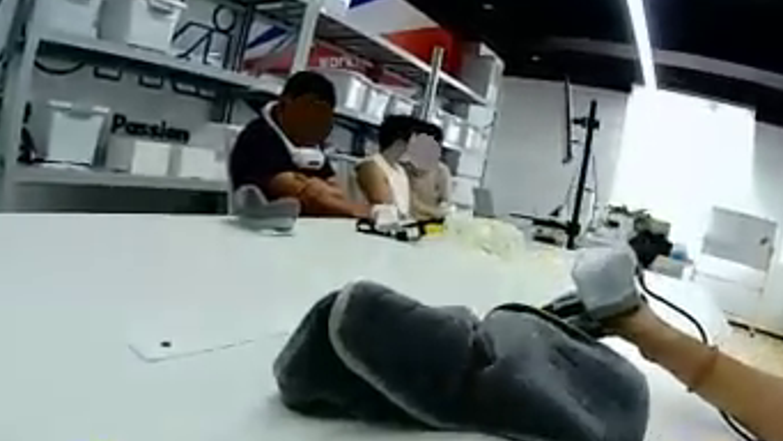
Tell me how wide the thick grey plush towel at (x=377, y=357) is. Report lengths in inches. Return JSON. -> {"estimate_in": 3.6}
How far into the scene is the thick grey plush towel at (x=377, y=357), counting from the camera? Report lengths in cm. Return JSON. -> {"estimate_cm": 34.0}
